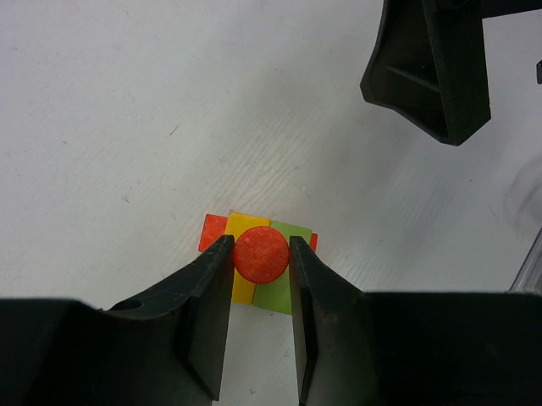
State the distance between the gripper fingertips and the round red block near [261, 256]. Answer in cm. Format: JSON

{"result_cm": 0.4}

